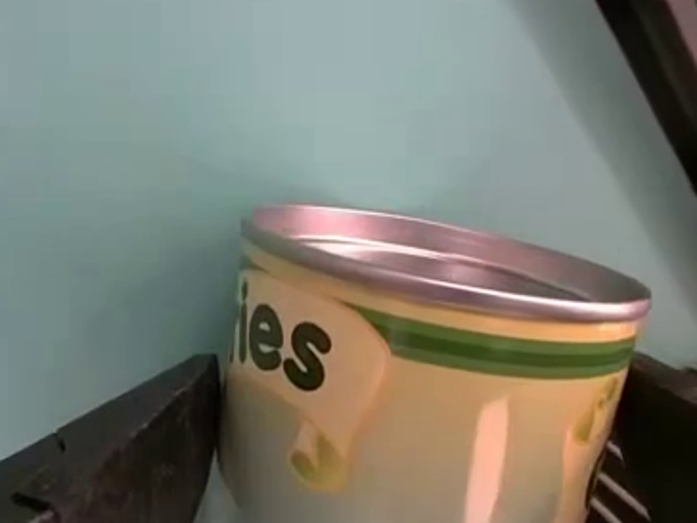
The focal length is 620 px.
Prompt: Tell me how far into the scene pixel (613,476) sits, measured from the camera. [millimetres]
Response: Roughly 152 millimetres

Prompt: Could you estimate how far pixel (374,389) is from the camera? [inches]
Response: Roughly 3.0 inches

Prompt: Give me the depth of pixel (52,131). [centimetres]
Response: Roughly 11.3 centimetres

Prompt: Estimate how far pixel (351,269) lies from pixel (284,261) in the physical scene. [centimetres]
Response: Roughly 1.0 centimetres

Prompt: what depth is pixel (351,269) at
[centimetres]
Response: Roughly 7.5 centimetres

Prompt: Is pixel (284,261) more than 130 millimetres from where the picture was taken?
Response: No

